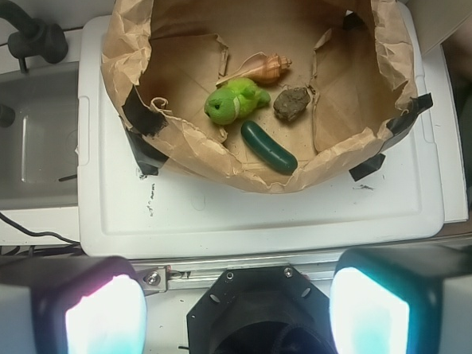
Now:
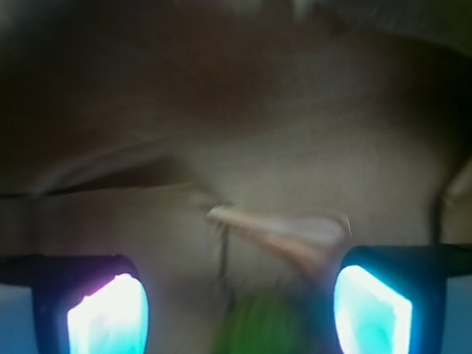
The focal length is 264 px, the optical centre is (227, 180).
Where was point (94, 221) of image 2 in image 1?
[167, 52]
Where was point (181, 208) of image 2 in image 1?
[209, 49]
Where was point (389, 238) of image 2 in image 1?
[294, 70]
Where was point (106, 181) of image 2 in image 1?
[176, 35]
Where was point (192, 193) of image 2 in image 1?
[215, 44]
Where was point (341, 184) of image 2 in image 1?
[277, 48]
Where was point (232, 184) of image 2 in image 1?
[233, 43]
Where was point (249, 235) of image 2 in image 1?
[237, 63]
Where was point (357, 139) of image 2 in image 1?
[286, 31]
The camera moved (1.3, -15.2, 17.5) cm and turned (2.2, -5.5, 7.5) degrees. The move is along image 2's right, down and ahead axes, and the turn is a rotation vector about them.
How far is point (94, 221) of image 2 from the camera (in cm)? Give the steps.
Same point in image 1: (167, 52)
Lens distortion: small
With the camera's turn undone = (167, 52) rotated by (-2.2, 5.5, -7.5) degrees = (179, 74)
Disparity in y = 74 - 221 = -147 px
Pixels from centre = 74 - 180 = -106 px
Depth = (focal length · move down - pixels from centre · move ahead) / disparity = (264 · (-15.2) - (-106) · 17.5) / (-147) = (-4012.8 - (-1855)) / (-147) = -2157.8 / (-147) = 14.7 cm
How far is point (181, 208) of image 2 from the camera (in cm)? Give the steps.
Same point in image 1: (209, 49)
Lens distortion: small
With the camera's turn undone = (209, 49) rotated by (-2.2, 5.5, -7.5) degrees = (218, 64)
Disparity in y = 64 - 208 = -144 px
Pixels from centre = 64 - 180 = -116 px
Depth = (focal length · move down - pixels from centre · move ahead) / disparity = (264 · (-15.2) - (-116) · 17.5) / (-144) = (-4012.8 - (-2030)) / (-144) = -1982.8 / (-144) = 13.8 cm
